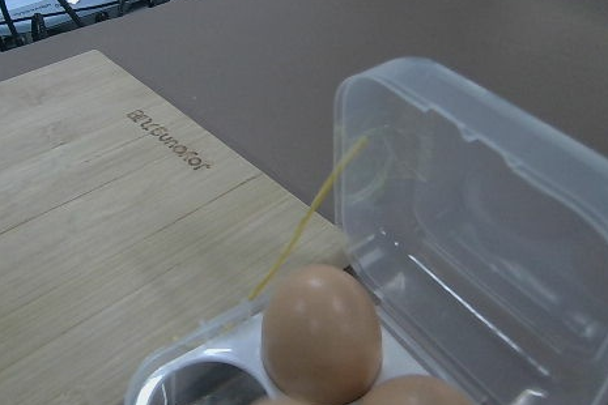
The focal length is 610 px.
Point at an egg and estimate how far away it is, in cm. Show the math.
Pixel: (322, 329)
Opposite edges: (262, 335), (379, 335)
Apparent size = 379 - 262 = 117 px
Actual size ≈ 4.1 cm
Distance from the camera = focal length · actual size / apparent size = 610 · 4.1 / 117 = 21.4 cm
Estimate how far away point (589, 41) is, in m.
0.49
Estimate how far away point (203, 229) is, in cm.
29.2
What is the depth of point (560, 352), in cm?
19.4
